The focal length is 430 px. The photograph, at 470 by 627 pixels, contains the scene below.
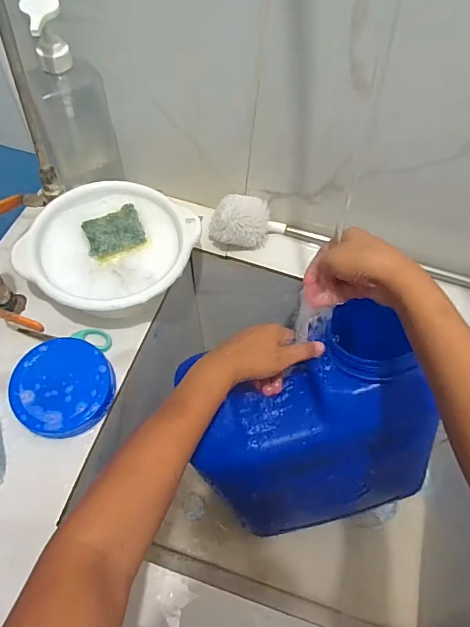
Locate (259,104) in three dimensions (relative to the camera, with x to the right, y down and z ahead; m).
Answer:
(0.029, -0.254, 0.538)

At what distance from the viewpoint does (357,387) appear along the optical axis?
0.481 m

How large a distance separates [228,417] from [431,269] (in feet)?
1.241

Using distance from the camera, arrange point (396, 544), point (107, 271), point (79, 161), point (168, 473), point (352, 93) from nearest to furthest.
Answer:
point (168, 473) → point (352, 93) → point (107, 271) → point (79, 161) → point (396, 544)

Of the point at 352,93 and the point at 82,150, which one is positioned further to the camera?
the point at 82,150

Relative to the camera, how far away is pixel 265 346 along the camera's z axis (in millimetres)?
474

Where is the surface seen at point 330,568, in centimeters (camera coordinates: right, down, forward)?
(18.5, 49.5, 82.3)

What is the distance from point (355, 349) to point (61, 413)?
0.405 m

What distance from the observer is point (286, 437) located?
503 millimetres

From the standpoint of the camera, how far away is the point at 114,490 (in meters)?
0.326

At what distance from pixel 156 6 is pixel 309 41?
0.595 ft

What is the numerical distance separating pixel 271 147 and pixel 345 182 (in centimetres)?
10.9

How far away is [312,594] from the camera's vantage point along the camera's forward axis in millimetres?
797

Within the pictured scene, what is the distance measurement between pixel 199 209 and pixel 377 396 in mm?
398

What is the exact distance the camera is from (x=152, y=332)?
60.8 centimetres

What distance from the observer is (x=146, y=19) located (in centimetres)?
51.2

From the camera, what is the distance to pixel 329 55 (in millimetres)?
472

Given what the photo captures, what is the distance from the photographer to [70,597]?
259mm

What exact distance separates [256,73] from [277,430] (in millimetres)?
418

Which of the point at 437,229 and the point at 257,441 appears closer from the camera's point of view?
the point at 257,441

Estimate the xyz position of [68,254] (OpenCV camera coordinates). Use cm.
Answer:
(-21.6, -7.6, 55.7)

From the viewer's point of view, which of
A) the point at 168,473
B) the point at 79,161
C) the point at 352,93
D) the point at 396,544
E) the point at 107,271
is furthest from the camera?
the point at 396,544

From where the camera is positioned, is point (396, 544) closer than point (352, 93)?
No
